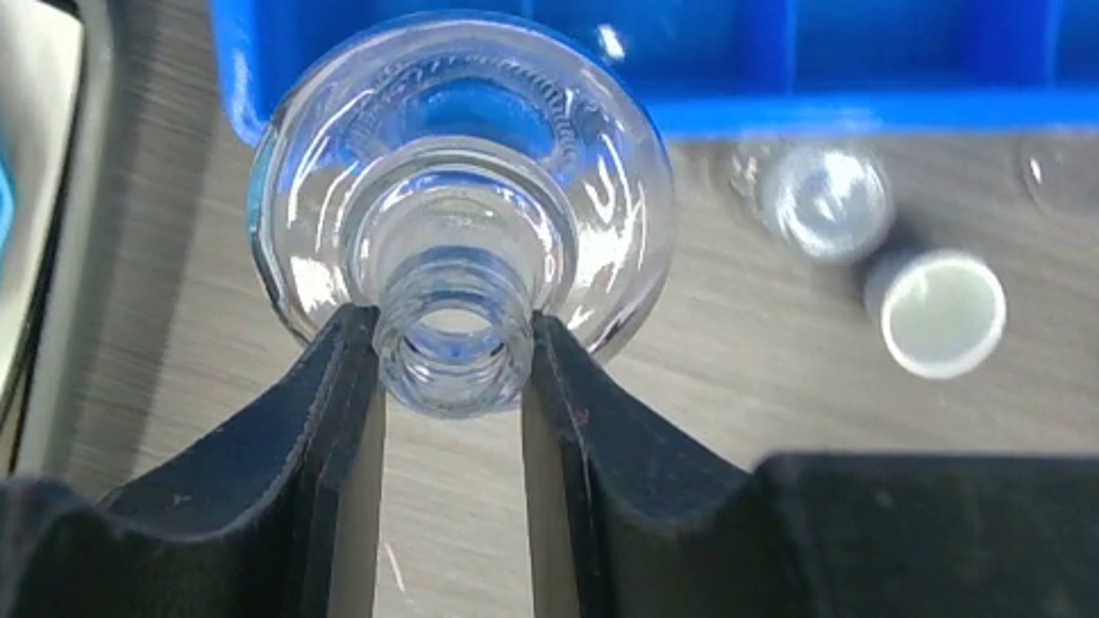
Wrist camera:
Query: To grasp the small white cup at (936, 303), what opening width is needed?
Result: 4.7 centimeters
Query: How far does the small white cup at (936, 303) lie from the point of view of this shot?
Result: 33.4 centimeters
